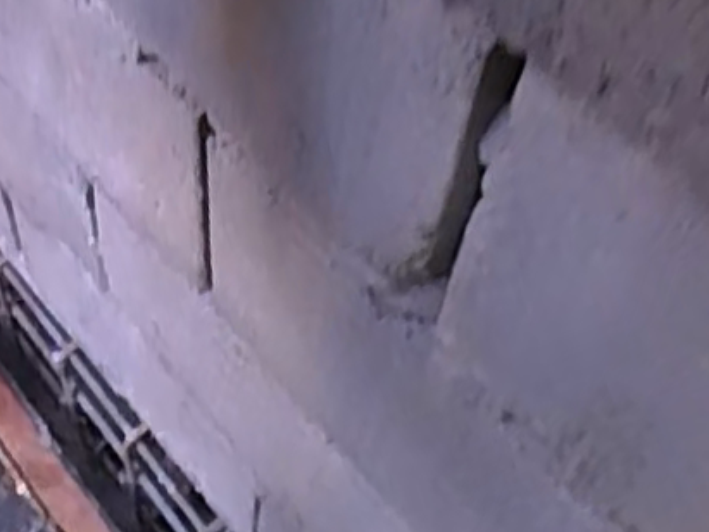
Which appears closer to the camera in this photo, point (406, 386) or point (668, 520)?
point (668, 520)

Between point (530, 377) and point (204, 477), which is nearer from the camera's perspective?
point (530, 377)

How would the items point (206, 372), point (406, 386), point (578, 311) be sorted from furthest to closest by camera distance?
point (206, 372) > point (406, 386) > point (578, 311)

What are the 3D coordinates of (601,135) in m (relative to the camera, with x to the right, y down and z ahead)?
(0.076, -0.041, 0.347)

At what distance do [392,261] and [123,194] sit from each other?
1.068 feet

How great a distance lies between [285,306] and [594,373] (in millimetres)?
260

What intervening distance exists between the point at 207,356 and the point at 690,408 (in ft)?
1.60

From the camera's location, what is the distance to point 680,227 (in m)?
0.34

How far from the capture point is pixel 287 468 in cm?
82.3

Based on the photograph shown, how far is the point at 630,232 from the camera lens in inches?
14.29

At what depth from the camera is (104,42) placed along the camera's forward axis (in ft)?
2.02

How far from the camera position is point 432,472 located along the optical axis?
23.36 inches

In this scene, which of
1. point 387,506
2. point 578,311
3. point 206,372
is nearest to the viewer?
point 578,311

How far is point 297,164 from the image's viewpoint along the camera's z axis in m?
0.51

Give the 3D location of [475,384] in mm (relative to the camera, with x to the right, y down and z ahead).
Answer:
(54, 54, 503)

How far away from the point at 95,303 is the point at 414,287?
0.55 meters

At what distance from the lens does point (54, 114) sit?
795 millimetres

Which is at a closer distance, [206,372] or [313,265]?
[313,265]

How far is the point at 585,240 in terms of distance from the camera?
38.4 cm

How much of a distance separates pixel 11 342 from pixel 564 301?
1.22 m

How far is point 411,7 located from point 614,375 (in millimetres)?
155

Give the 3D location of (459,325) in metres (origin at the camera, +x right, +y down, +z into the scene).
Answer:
(0.045, 0.026, 0.482)

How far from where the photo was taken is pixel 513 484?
0.52 m
